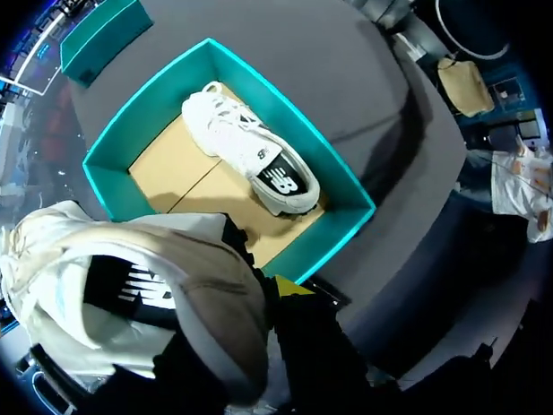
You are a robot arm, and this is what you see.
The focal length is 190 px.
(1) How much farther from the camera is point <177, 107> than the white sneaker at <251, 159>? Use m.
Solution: 0.047
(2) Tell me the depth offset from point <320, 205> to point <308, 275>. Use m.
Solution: -0.132
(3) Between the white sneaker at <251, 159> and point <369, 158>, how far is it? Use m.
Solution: 0.278
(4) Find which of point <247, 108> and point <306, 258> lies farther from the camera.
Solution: point <247, 108>
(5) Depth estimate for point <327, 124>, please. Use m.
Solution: 0.363
